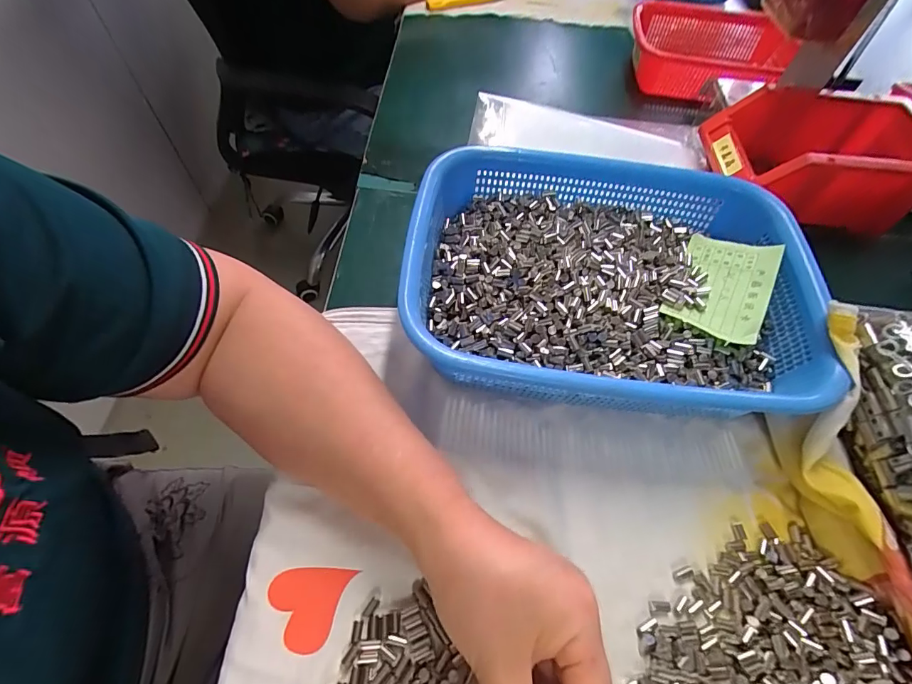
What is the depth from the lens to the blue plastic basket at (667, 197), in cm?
32.9
